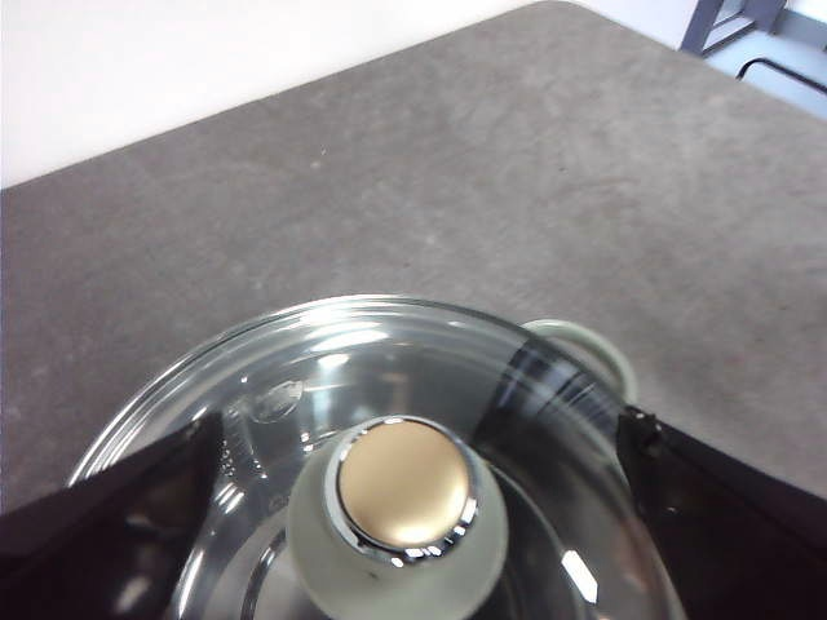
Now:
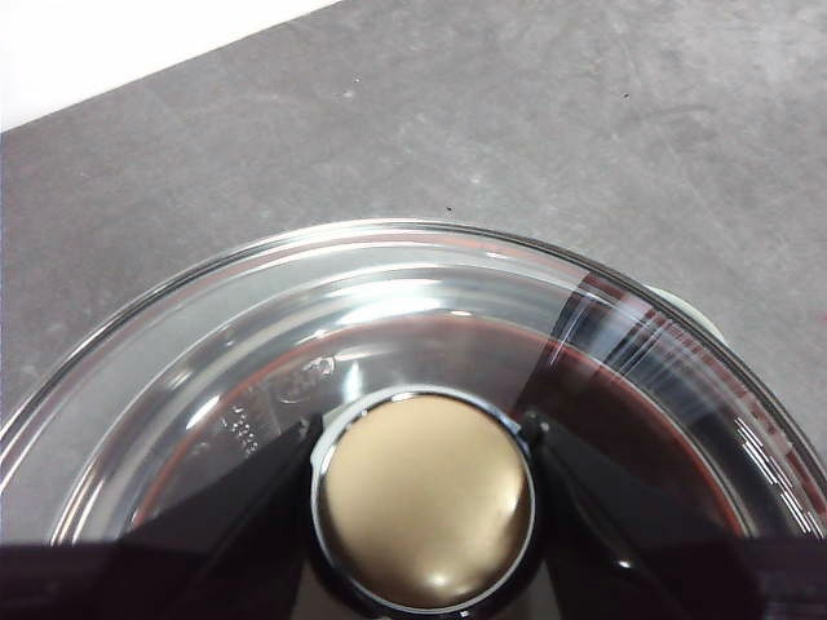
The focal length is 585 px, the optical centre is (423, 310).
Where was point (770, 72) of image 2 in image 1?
[685, 151]
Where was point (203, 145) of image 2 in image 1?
[181, 207]
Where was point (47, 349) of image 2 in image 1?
[29, 393]
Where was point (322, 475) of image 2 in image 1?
moved
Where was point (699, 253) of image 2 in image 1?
[626, 305]
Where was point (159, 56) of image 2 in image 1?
[140, 128]
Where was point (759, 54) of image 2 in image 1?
[675, 135]
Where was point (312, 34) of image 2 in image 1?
[282, 111]
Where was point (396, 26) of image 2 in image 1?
[358, 106]
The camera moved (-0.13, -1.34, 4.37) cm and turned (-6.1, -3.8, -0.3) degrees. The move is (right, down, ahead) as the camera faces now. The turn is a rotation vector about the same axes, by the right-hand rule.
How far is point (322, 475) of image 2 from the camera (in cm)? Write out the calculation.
Same point in image 1: it moved, so can't triangulate
Estimated depth ≈ 10.4 cm
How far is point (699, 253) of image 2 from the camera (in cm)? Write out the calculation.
Same point in image 1: (626, 305)
Lens distortion: small
Without the rotation = (626, 305) rotated by (6.1, 3.8, 0.3) degrees = (672, 243)
Shift in x = 672 - 699 = -27 px
Pixels from centre = 672 - 423 = 249 px
Depth = (focal length · move right - pixels from centre · move ahead) / shift = (585 · (-0.13) - 249 · 4.37) / (-27) = (-76.05 - 1088.13) / (-27) = -1164.18 / (-27) = 43.1 cm
